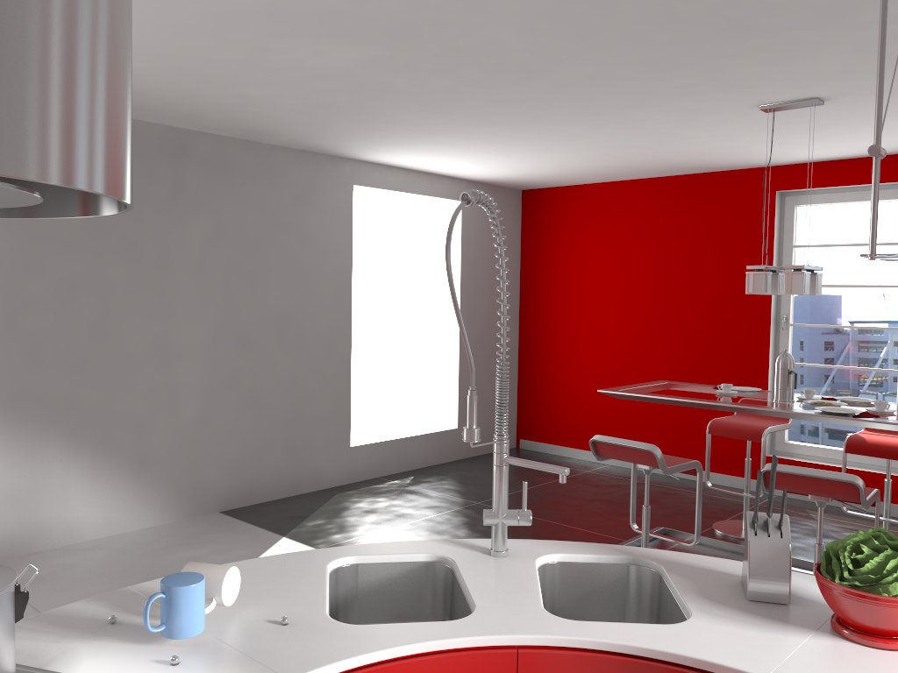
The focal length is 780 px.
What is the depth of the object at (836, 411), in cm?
381.0
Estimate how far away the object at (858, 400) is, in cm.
423.4
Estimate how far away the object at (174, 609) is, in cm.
146.1
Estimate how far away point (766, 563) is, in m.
1.73
